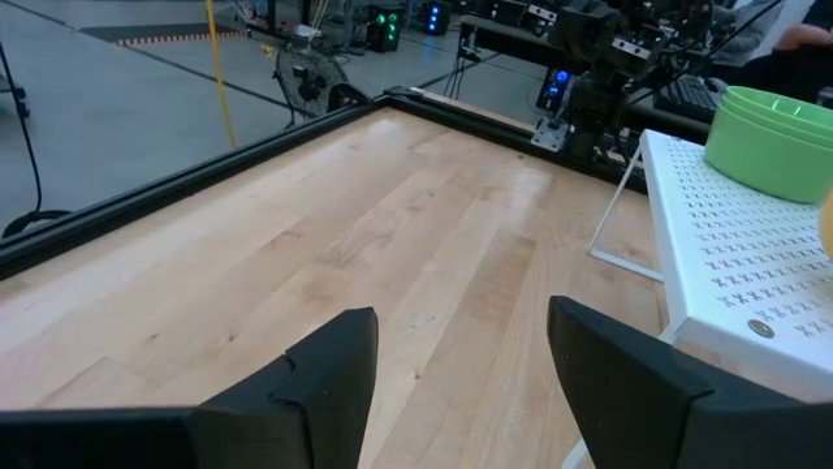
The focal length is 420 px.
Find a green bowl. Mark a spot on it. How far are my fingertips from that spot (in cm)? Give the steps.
Where the fingertips would meet: at (459, 313), depth ≈ 11.0 cm
Green bowl: at (776, 163), depth ≈ 33.0 cm
Ahead = object depth − fingertip depth = 33.0 − 11.0 = 22.0 cm
Right of the fingertips ≈ 27.2 cm
Down from the fingertips ≈ -7.9 cm
Distance = √(ahead² + right² + down²) = √(22.0² + 27.2² + (-7.9)²) = 35.9 cm
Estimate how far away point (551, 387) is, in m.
0.332
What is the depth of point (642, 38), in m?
0.499
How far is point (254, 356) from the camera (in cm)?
30.3
